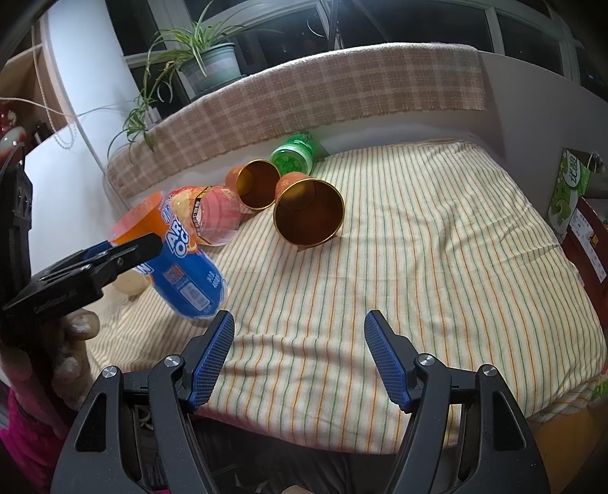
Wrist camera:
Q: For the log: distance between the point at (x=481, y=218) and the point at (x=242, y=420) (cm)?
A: 29.7 centimeters
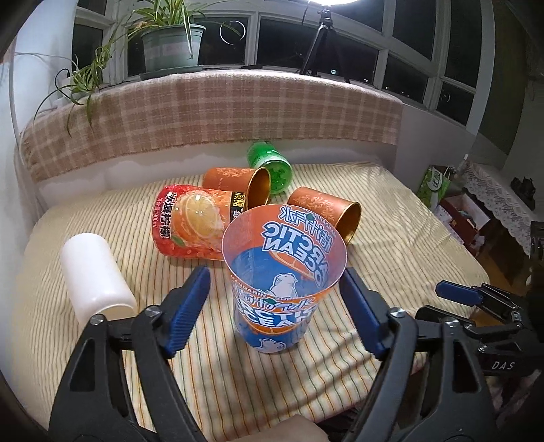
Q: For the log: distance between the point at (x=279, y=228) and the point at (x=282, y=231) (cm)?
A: 0.3 centimeters
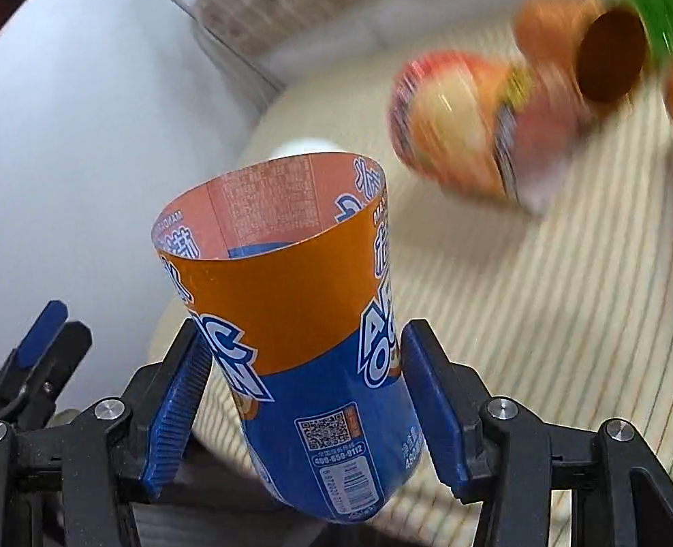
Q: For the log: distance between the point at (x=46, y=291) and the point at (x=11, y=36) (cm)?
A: 35.2 centimeters
